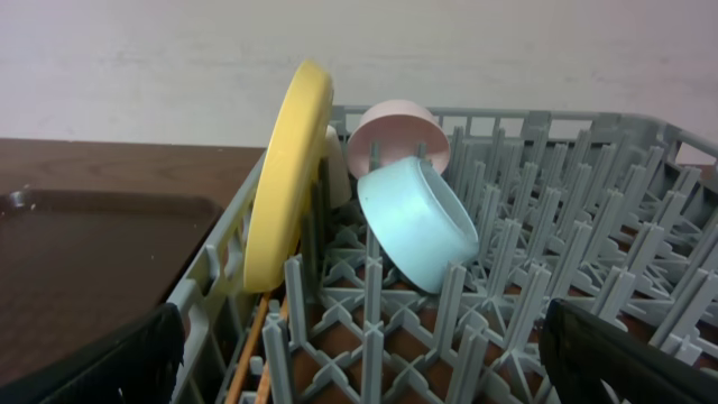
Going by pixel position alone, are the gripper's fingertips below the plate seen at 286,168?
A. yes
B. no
A
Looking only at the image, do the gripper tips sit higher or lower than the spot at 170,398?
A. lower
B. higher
B
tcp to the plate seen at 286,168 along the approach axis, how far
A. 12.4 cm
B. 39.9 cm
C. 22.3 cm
A
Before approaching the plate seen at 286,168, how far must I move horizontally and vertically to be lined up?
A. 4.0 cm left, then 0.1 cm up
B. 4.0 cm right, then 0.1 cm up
A
